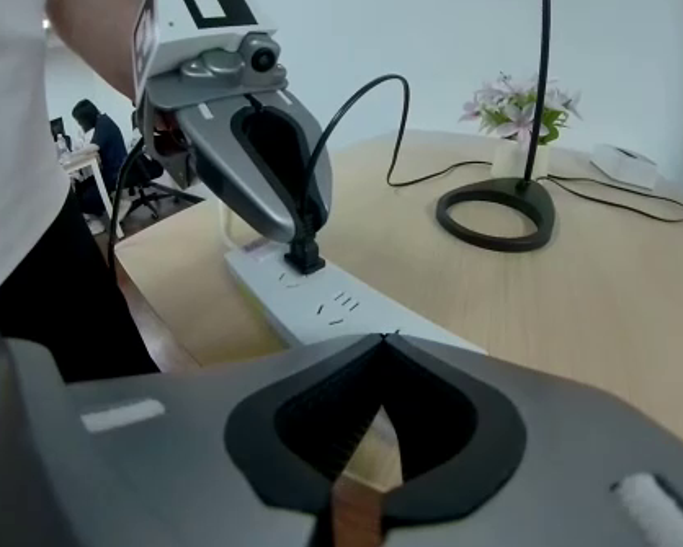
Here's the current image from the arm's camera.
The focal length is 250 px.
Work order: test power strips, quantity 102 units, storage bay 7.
Prompt: does point (x=450, y=93) exceed 1400mm in distance from the camera
Response: Nope

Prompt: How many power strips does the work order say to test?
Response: The work order says to test 102 units.

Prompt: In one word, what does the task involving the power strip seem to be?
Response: Plugging

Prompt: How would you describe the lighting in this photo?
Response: The room is brightly and fairly evenly lit.

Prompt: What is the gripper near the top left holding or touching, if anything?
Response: It is at a black plug with a cord, on a white power strip.

Prompt: Which sits further from the lens, point (x=401, y=226) or the strip at (x=332, y=302)?
Response: Point (x=401, y=226)

